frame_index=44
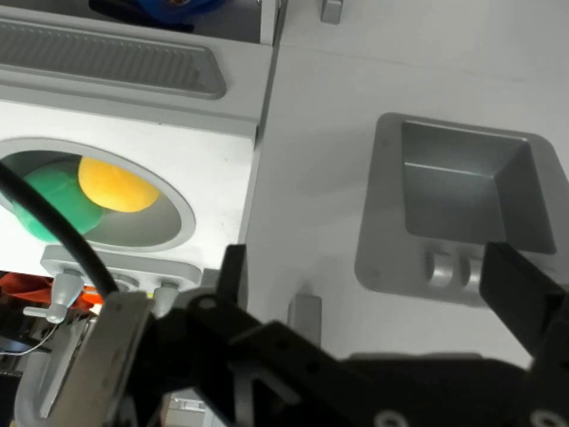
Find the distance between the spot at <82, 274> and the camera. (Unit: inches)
Roughly 17.4 inches from the viewpoint.

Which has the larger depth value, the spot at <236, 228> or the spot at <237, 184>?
Probably the spot at <236, 228>.

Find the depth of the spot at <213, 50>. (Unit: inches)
Approximately 11.6 inches.

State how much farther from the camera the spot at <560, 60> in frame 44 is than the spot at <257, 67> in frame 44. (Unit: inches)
I'd say 1.8 inches.

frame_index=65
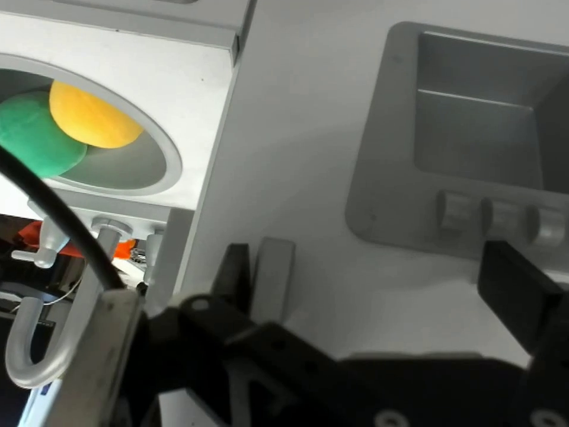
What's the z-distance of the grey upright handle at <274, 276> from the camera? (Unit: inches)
Around 5.8 inches.

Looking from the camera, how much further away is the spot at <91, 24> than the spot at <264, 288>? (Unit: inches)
The spot at <91, 24> is farther by 2.5 inches.

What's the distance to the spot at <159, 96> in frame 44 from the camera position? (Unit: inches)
Close to 10.3 inches.

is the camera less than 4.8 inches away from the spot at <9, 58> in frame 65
no

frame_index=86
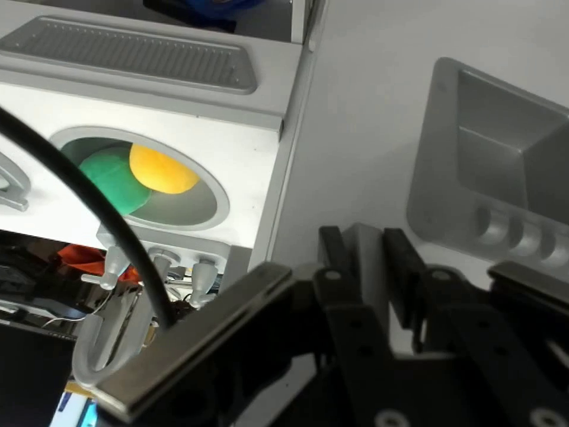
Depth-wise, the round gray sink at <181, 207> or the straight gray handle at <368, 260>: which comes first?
Should be the straight gray handle.

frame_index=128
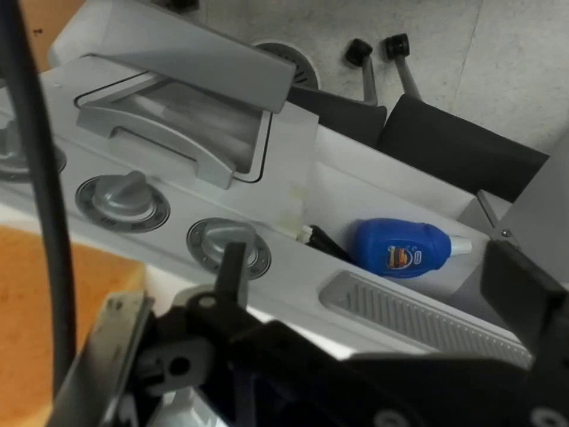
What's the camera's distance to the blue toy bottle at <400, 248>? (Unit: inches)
18.9 inches or so.

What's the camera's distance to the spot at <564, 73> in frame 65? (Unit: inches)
8.0 inches or so.

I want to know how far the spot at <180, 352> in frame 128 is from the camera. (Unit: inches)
It's 4.4 inches away.

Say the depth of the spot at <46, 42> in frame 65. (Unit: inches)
Its depth is about 8.9 inches.

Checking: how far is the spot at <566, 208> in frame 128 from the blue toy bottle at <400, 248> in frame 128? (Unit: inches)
Looks like 6.4 inches.

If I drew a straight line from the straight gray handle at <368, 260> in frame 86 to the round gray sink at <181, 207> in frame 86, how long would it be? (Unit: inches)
Looks like 13.0 inches.

